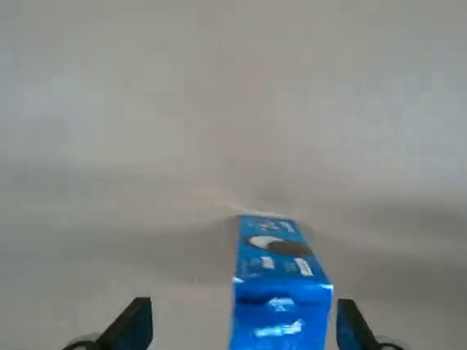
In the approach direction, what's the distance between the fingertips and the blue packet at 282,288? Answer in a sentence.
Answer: Counting only the direction the gripper points, the blue packet at 282,288 is ahead of the jaw tips by 1.0 in.
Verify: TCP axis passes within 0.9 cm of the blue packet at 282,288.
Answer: nope
